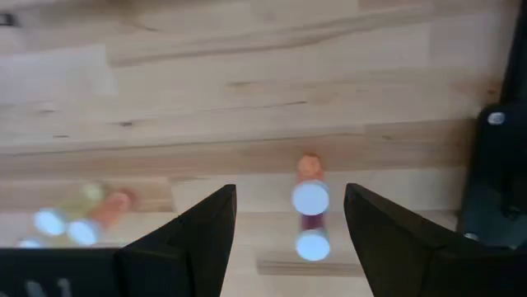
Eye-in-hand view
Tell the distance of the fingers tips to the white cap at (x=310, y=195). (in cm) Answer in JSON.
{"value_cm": 9}

